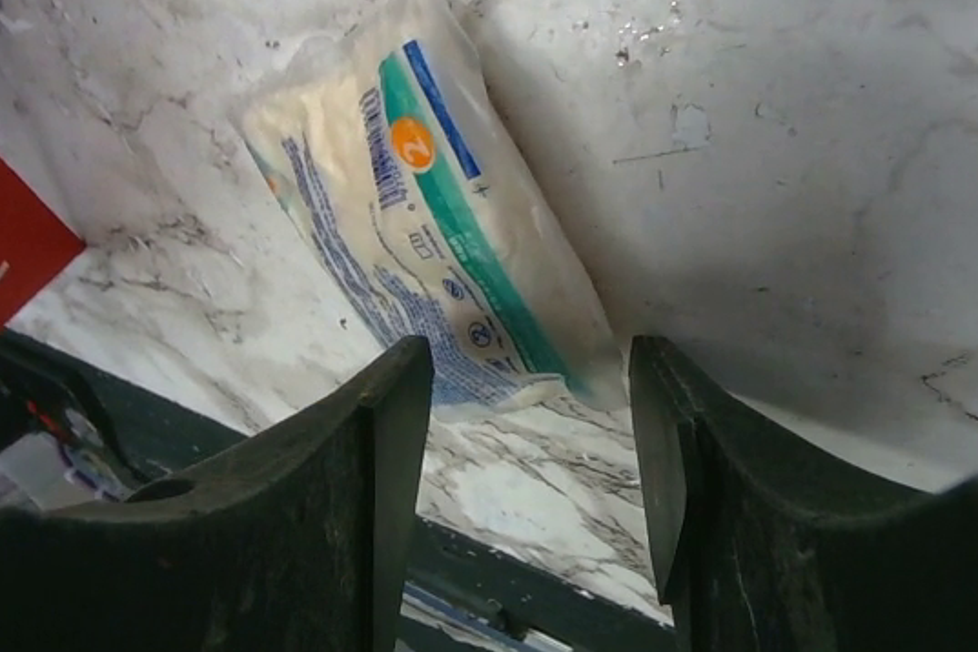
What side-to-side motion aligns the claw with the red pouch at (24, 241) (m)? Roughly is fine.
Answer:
left 0.18 m
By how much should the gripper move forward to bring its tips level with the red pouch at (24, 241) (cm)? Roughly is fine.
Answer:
approximately 8 cm
